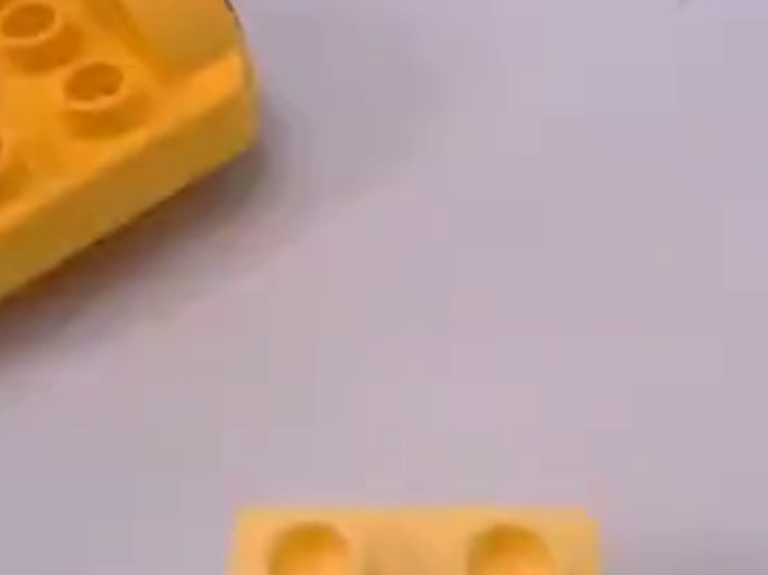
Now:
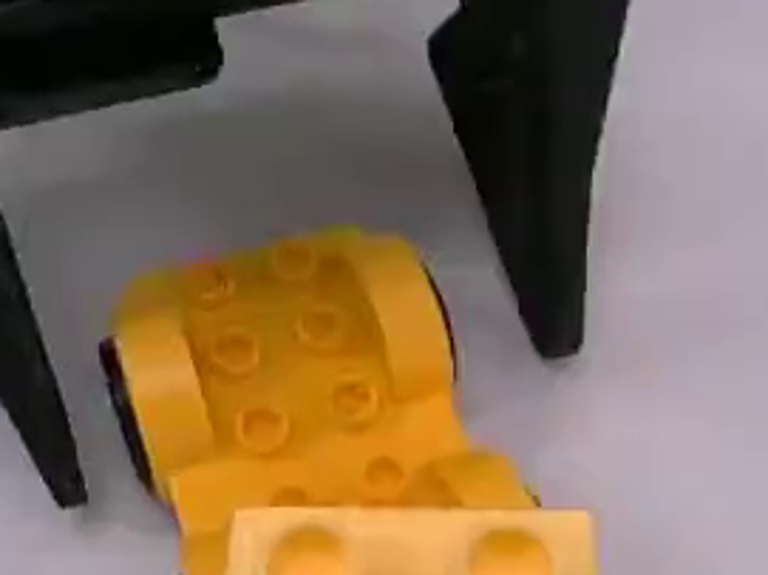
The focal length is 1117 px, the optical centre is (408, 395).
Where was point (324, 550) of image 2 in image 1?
moved
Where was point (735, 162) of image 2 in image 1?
out of view
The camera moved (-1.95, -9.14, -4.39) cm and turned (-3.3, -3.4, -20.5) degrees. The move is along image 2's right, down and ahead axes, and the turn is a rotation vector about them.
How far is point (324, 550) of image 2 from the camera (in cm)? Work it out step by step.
Match in image 1: it moved, so can't triangulate
Depth ≈ 9.8 cm
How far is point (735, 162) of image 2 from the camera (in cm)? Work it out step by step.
Match in image 1: out of view, so can't triangulate
Depth ≈ 25.9 cm
